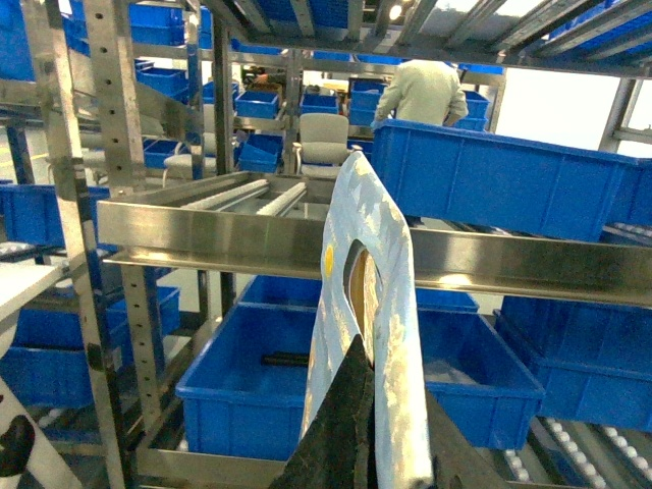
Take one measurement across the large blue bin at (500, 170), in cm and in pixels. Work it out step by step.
Real span ≈ 16.5 cm
Endpoints: (492, 225), (506, 138)
Span in pixels = sqrt((506 - 492)^2 + (225 - 138)^2) = 88 px
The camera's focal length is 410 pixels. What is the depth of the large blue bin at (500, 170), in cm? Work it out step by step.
Depth = focal length * real span / span in pixels = 410 * 16.5 / 88 = 76.9 cm
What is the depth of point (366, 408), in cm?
7.3
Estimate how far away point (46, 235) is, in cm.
123.3
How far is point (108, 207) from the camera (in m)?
0.641
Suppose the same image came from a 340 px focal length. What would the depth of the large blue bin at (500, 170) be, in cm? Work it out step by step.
Depth = focal length * real span / span in pixels = 340 * 16.5 / 88 = 63.8 cm
